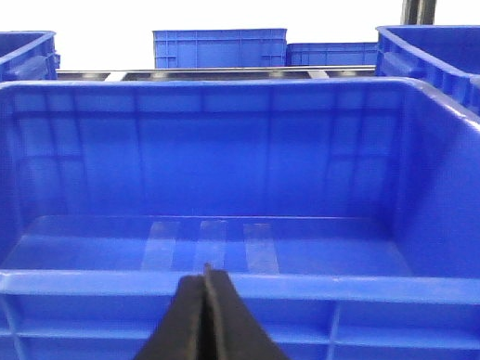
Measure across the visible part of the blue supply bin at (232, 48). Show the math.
Actual size: about 42.1 cm
Opposite edges: (154, 50), (285, 47)
Size in the image = sqrt((285 - 154)^2 + (50 - 47)^2) = 131 px
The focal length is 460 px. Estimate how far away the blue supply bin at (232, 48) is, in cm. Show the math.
Distance = focal length * actual size / size in the image = 460 * 42.1 / 131 = 147.8 cm
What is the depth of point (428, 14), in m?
1.821
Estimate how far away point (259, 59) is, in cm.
148.3
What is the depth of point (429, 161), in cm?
40.7
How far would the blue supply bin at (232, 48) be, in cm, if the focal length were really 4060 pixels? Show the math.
Distance = focal length * actual size / size in the image = 4060 * 42.1 / 131 = 1304.8 cm
